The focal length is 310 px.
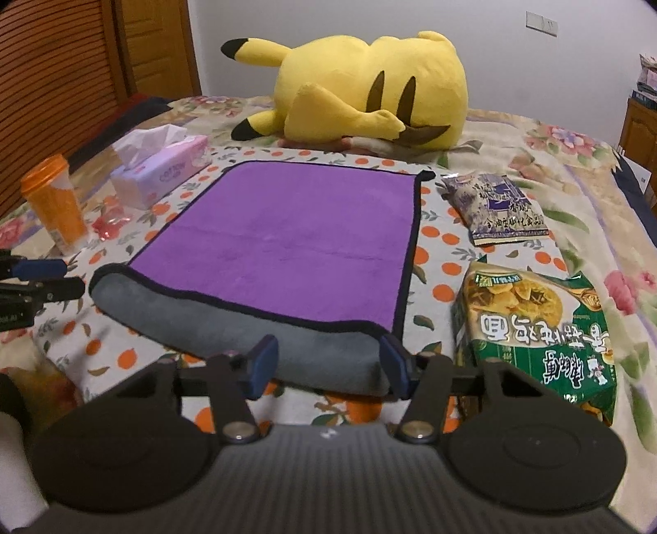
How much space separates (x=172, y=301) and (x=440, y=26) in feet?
5.17

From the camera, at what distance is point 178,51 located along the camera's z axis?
4.286ft

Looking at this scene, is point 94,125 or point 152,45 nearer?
point 94,125

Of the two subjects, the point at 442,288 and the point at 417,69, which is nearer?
the point at 442,288

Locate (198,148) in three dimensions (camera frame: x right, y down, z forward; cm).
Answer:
(-21.6, -20.0, 43.8)

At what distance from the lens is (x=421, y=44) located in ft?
1.38

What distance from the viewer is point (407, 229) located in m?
0.32

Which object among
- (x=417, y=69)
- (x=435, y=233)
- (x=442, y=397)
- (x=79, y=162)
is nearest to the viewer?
(x=442, y=397)

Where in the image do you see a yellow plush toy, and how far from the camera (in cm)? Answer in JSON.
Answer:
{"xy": [370, 82], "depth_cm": 46.3}

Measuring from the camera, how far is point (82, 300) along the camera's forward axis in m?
0.26

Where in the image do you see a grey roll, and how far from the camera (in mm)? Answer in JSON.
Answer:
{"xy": [205, 321], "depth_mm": 224}

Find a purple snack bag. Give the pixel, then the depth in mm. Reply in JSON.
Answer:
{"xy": [497, 206], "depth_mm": 311}

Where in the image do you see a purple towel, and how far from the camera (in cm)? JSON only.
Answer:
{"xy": [288, 238], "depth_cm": 31.3}

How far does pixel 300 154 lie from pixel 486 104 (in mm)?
1294

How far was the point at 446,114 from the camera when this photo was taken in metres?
0.45

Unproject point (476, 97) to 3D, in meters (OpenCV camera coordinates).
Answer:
(0.740, -0.868, 1.223)

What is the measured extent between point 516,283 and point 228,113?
85.9 cm

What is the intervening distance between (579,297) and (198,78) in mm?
2149

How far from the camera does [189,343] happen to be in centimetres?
21.4

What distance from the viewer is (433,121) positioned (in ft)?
1.50

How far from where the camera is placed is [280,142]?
566mm
